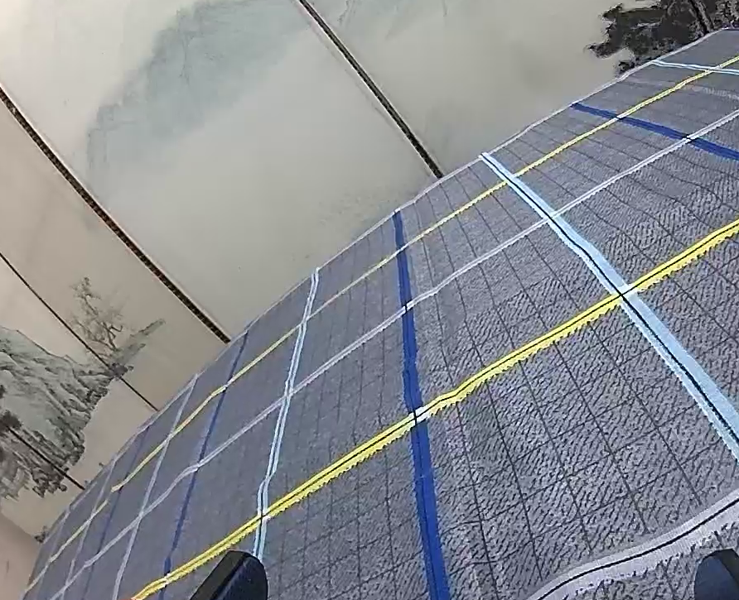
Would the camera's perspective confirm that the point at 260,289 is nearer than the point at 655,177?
No

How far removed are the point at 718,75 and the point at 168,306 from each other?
0.966 metres

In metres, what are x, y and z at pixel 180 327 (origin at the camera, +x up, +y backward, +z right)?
(-0.041, -1.011, -0.395)

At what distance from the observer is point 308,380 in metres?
0.342

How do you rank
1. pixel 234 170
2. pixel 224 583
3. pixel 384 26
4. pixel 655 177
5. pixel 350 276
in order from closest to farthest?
pixel 224 583 < pixel 655 177 < pixel 350 276 < pixel 384 26 < pixel 234 170

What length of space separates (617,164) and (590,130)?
9.8 centimetres

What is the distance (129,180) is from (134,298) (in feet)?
0.896

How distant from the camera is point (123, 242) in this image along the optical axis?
903 millimetres

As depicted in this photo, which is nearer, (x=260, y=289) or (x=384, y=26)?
(x=384, y=26)

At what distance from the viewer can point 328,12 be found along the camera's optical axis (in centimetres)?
71.7

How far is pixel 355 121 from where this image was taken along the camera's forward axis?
2.627ft

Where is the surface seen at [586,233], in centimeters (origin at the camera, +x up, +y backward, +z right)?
(3.8, -24.7, 11.0)

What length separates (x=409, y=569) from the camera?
155 mm

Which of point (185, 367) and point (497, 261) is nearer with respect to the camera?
point (497, 261)

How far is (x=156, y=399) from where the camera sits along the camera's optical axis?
48.68 inches

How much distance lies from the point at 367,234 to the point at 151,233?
54.0cm

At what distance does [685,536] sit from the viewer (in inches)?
3.86

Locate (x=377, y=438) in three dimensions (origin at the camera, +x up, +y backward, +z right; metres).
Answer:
(-0.063, -0.230, 0.003)

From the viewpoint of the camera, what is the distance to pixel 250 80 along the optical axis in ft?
2.526

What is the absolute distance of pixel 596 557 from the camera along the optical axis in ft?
0.364

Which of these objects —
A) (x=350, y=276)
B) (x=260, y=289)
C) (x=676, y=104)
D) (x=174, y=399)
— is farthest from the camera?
(x=260, y=289)

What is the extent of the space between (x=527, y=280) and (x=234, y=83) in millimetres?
702

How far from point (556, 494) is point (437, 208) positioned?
0.335 m
